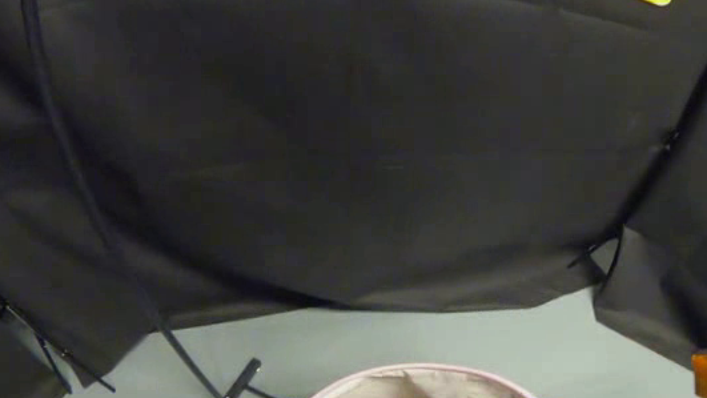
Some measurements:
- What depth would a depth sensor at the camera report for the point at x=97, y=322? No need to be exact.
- Looking through the camera, the point at x=97, y=322 is about 923 mm away.
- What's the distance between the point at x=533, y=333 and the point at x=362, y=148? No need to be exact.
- Measured point to point, the point at x=533, y=333 and the point at x=362, y=148 are 716 mm apart.
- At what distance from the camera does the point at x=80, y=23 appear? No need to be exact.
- Seen from the camera, the point at x=80, y=23 lies at a depth of 489 mm.
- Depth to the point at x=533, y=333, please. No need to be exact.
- Measured from the camera, the point at x=533, y=333 is 982 mm away.
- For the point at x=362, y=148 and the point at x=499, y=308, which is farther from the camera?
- Of the point at x=362, y=148 and the point at x=499, y=308, the one sitting further away is the point at x=499, y=308.
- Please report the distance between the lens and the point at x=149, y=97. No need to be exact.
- The point at x=149, y=97 appears at a camera distance of 603 mm.
